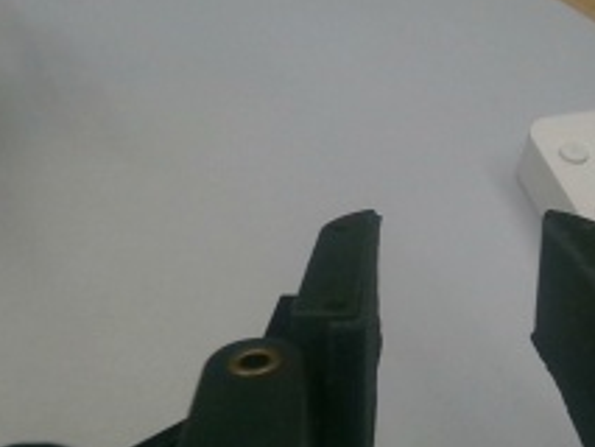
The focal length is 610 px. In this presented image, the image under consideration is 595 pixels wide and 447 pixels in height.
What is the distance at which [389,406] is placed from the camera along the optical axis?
238 millimetres

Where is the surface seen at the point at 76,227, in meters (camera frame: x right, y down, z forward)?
(-0.104, 0.002, 0.312)

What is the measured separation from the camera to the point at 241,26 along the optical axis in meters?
0.432

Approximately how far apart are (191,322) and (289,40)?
226 mm

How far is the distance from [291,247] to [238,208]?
3.8cm

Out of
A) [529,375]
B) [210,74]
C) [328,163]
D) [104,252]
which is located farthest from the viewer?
[210,74]

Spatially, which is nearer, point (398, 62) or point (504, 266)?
point (504, 266)

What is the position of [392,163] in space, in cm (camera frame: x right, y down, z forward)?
(5.3, -3.3, 33.3)

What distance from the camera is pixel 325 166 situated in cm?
33.4

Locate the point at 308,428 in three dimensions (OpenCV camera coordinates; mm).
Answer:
(1, 21, 64)

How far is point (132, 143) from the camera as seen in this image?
35.3cm

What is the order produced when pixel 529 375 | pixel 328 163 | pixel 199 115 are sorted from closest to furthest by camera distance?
pixel 529 375
pixel 328 163
pixel 199 115

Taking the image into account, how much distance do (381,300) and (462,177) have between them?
9.4cm

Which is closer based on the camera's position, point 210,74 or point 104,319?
point 104,319

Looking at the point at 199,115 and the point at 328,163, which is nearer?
the point at 328,163

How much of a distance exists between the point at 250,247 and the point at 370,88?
14.4 centimetres

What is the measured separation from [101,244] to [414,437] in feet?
0.560

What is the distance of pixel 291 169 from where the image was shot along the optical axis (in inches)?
13.14

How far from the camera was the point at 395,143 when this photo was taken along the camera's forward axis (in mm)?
344

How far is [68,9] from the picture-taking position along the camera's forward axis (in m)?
0.450

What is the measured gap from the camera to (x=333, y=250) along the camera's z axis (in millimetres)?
92

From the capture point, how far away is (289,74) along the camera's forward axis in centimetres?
39.4

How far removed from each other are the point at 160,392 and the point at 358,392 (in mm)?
191
